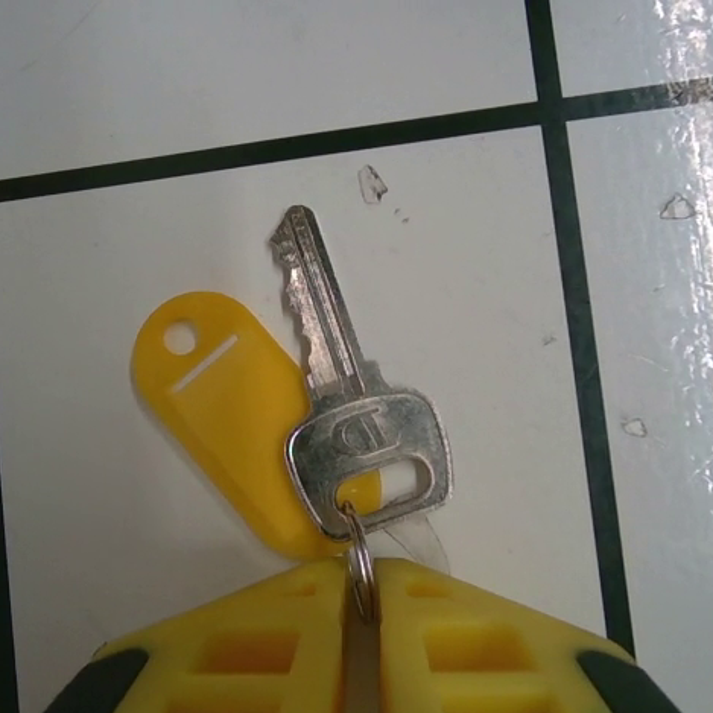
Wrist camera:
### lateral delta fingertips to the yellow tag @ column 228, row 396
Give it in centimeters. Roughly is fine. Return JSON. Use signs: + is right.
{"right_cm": -2}

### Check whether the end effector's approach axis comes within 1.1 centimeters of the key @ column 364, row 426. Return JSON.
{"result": false}

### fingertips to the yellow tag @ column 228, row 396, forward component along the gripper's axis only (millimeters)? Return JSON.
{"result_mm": 16}

